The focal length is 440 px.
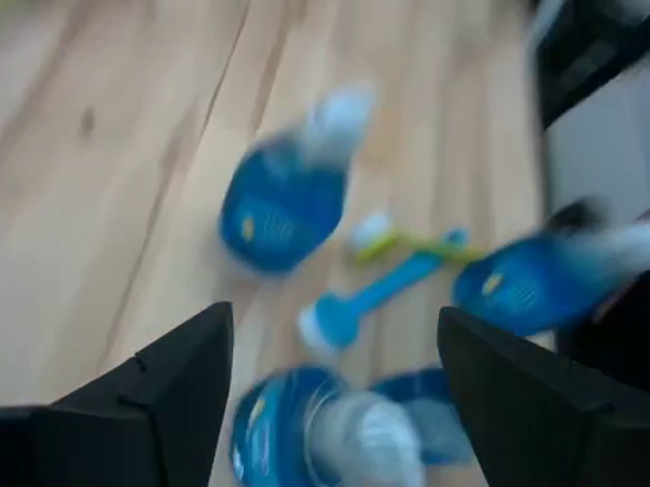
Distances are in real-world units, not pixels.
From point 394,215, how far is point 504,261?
11.3cm

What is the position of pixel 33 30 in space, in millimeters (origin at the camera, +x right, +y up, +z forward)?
(-241, 176, 347)

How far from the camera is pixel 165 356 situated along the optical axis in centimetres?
7.3

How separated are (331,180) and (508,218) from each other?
29.9 cm

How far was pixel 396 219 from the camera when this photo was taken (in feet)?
1.394

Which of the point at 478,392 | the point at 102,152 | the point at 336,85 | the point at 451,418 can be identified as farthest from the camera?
the point at 336,85

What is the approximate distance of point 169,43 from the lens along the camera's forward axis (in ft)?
1.300

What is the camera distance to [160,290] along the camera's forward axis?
0.312m

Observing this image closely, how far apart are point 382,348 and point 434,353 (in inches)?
2.00

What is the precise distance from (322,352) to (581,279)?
0.189m

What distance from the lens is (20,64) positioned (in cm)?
33.2

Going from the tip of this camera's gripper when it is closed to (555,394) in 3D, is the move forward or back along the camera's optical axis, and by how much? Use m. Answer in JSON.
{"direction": "back", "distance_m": 0.043}

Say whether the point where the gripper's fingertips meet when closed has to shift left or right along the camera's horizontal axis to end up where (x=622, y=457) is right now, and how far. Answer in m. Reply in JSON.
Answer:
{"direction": "right", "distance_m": 0.032}

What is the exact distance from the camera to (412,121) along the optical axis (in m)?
0.488

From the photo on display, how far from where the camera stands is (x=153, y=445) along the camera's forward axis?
0.060 meters

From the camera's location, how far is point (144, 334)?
0.296m

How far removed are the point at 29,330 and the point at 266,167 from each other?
0.606ft

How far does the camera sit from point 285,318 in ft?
1.122

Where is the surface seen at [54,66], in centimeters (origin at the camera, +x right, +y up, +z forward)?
(-21.9, 14.3, 34.2)

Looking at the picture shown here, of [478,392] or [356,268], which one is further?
[356,268]

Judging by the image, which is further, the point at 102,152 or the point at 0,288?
the point at 102,152

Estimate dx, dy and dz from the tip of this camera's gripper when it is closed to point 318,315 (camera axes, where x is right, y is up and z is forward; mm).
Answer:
(-9, -34, 216)

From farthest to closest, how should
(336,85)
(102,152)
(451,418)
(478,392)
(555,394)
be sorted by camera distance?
(336,85) > (102,152) > (451,418) > (478,392) > (555,394)

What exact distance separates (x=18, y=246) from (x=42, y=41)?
0.595ft

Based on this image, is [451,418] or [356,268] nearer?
[451,418]

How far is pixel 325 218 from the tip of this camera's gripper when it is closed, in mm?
179

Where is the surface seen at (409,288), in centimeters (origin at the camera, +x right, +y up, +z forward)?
(7.6, -4.1, 40.0)
